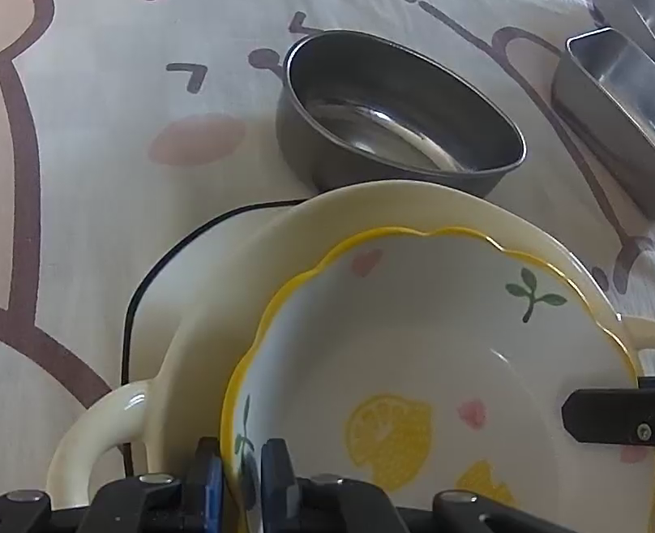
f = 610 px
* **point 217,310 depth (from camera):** 164 mm
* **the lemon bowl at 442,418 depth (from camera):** 198 mm
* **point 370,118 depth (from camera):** 303 mm
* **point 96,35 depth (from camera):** 294 mm
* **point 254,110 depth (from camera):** 295 mm
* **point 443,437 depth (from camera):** 196 mm
